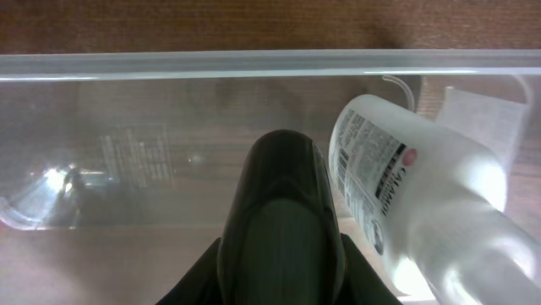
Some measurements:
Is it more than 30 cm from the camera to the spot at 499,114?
no
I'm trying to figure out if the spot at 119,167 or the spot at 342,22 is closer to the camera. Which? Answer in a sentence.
The spot at 342,22 is in front.
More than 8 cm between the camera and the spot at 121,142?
yes
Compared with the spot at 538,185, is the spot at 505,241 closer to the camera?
yes
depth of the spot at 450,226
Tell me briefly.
Somewhere near 8.1 cm.
